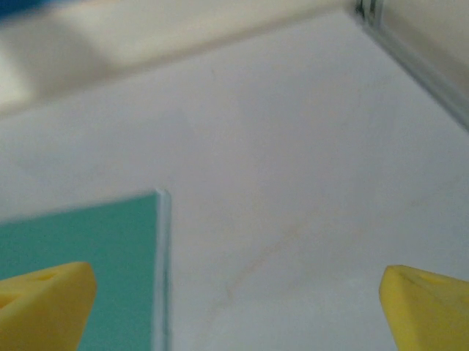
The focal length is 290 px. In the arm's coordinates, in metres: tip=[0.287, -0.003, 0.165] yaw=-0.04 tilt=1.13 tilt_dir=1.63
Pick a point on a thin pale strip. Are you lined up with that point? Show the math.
Thin pale strip: at (163, 270)
Where the gripper would land, going straight down: (280, 345)
Gap right in the picture ≈ -0.107 m
Gap up in the picture ≈ 0.064 m
Picture right, in the arm's axes = (cos(yaw), sin(yaw)) = (cos(-0.04), sin(-0.04)) = (0.999, -0.040)
Picture up, in the arm's axes = (-sin(yaw), cos(yaw)) = (0.040, 0.999)
Move = gap right × picture right + gap up × picture up = -0.107 × (0.999, -0.040) + 0.064 × (0.040, 0.999) = (-0.104, 0.068) m
New position = tip + move = (0.287, -0.003) + (-0.104, 0.068) = (0.183, 0.065) m
Distance to move = √((-0.104)² + 0.068²) = 0.124 m
Lined up (within 0.02 m)? 0.124 ≥ 0.02, so no
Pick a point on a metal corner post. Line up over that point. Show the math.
Metal corner post: at (410, 52)
Where the gripper would land, going straight down: (280, 345)
Gap right in the picture ≈ 0.215 m
Gap up in the picture ≈ 0.357 m
Picture right, in the arm's axes = (cos(yaw), sin(yaw)) = (cos(-0.04), sin(-0.04)) = (0.999, -0.040)
Picture up, in the arm's axes = (-sin(yaw), cos(yaw)) = (0.040, 0.999)
Move = gap right × picture right + gap up × picture up = 0.215 × (0.999, -0.040) + 0.357 × (0.040, 0.999) = (0.229, 0.348) m
New position = tip + move = (0.287, -0.003) + (0.229, 0.348) = (0.516, 0.345) m
Distance to move = √(0.229² + 0.348²) = 0.417 m
Lined up before the move (within 0.02 m)? 0.417 ≥ 0.02, so no
